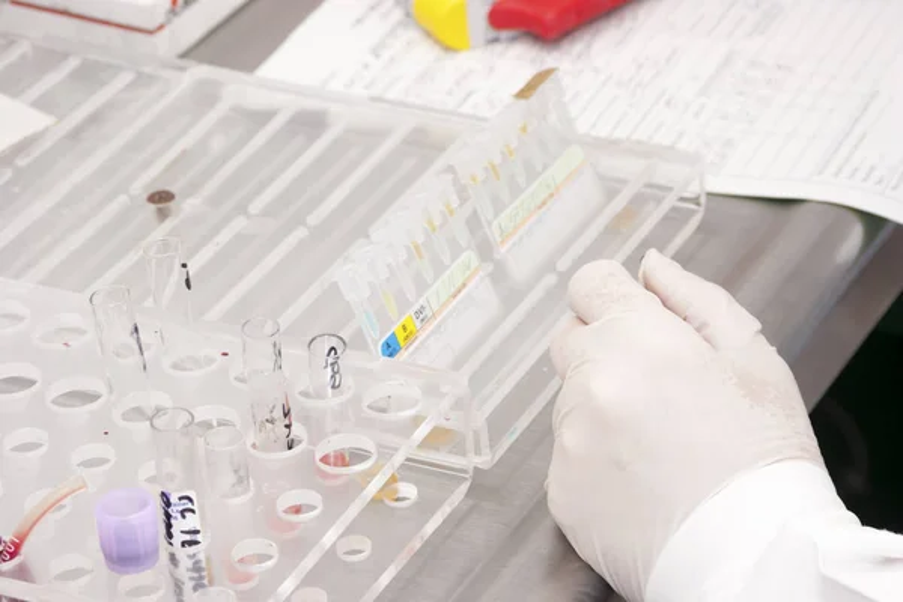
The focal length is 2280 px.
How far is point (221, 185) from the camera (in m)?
0.82
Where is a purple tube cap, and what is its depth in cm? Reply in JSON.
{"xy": [128, 530], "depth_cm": 63.3}
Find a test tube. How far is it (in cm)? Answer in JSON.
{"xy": [267, 384], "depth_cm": 67.2}
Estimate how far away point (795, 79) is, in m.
0.89
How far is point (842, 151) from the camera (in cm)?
84.1
